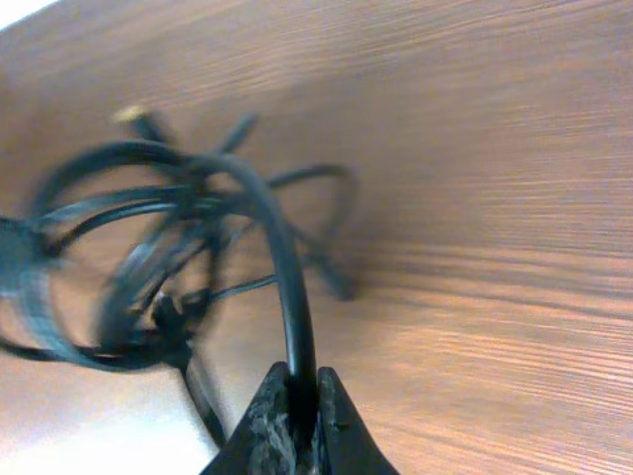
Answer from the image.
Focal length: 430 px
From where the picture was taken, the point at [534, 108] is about 9.6 in away.
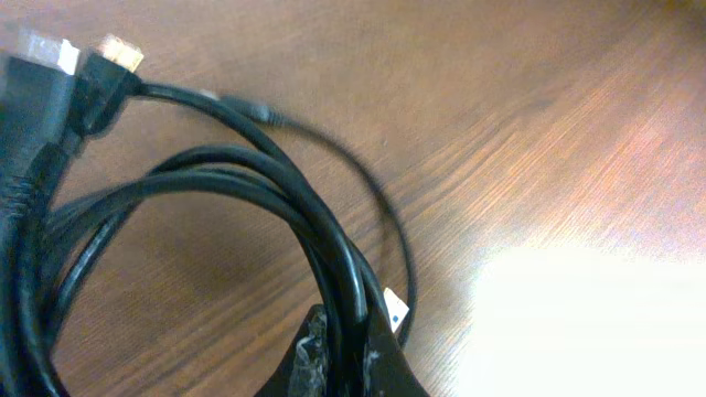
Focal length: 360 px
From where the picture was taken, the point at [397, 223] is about 9.5 in away.
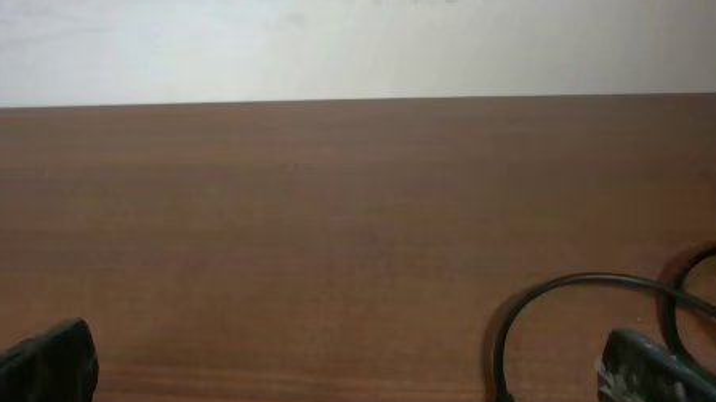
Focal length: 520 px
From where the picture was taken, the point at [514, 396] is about 11.1 in away.
